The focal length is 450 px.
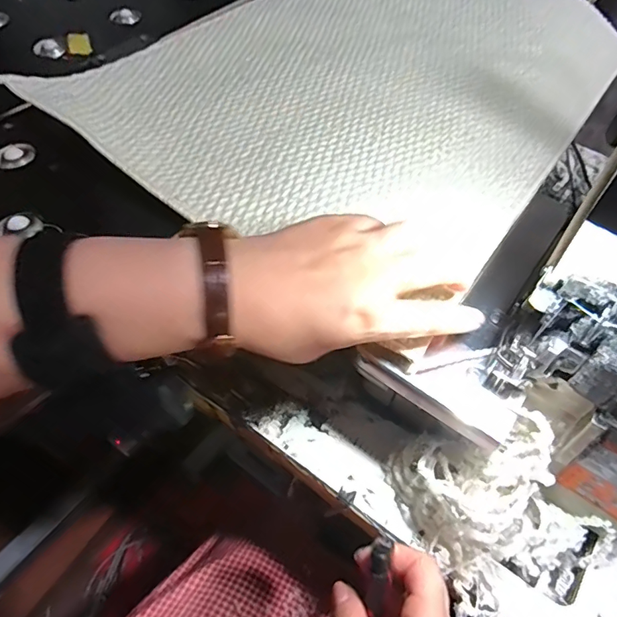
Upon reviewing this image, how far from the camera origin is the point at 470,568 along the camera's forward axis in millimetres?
291

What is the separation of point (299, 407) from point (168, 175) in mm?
208

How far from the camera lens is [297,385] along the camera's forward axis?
0.38m

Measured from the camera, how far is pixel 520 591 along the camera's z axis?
28.8 centimetres

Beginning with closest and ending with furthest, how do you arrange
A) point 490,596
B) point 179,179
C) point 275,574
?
point 490,596
point 179,179
point 275,574

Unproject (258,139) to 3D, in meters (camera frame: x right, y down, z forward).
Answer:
(-0.040, -0.139, 0.387)

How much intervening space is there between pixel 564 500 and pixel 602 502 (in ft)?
0.09

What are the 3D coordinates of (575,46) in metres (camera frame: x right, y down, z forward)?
(0.299, -0.290, 0.503)

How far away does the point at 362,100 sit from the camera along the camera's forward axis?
420 millimetres

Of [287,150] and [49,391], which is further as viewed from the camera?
[49,391]

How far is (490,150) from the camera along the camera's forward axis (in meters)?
0.39

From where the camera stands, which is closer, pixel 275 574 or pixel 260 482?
pixel 275 574

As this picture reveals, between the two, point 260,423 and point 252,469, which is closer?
point 260,423

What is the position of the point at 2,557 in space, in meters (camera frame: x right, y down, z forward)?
(-0.503, 0.412, 0.748)

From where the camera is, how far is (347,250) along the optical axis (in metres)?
0.24

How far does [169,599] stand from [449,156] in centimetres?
51.6

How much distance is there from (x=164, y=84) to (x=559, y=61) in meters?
0.41

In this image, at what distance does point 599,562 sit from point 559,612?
1.81 inches

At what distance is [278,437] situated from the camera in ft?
1.16

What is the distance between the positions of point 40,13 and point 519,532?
27.56 inches

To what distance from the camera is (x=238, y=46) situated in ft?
1.57

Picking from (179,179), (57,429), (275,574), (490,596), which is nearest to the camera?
(490,596)

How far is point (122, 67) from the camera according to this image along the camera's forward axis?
454 millimetres
